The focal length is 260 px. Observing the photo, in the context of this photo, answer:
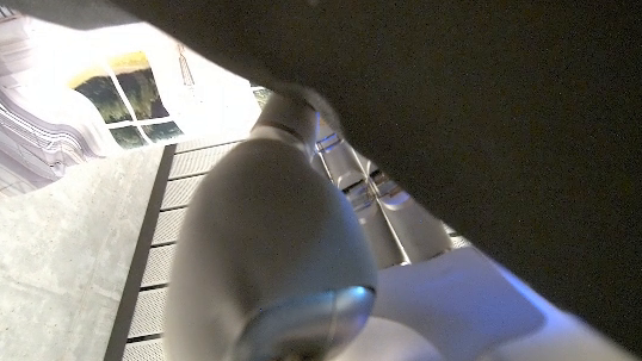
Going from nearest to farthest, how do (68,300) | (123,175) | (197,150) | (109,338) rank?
1. (68,300)
2. (109,338)
3. (123,175)
4. (197,150)

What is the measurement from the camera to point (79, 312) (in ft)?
3.225

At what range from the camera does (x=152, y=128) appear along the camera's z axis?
1.974ft

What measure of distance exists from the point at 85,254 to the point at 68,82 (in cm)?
84.3

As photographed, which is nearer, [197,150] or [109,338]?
[109,338]

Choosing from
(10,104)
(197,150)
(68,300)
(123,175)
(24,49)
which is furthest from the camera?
(197,150)

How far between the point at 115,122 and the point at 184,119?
0.538ft

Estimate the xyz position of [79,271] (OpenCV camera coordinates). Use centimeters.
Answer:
(-94.7, 32.9, 101.8)

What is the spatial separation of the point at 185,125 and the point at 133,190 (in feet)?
3.484

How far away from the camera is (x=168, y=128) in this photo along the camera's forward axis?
603 mm

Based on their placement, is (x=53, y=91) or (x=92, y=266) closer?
(x=53, y=91)

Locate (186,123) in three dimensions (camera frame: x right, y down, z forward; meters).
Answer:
(-0.297, -0.115, 0.595)

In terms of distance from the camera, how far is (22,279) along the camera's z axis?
32.75 inches

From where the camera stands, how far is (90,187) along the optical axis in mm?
1139

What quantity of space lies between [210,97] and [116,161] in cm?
110.8

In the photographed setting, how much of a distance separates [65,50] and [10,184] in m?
0.496

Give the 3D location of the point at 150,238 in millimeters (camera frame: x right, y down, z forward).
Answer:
(-870, 278, 1339)

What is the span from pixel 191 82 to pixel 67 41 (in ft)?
0.615

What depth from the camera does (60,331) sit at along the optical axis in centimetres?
90.5

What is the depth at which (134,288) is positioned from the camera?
3.912 ft

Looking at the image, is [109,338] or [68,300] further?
[109,338]

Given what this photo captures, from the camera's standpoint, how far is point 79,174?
1.103m

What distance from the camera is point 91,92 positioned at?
0.567 meters
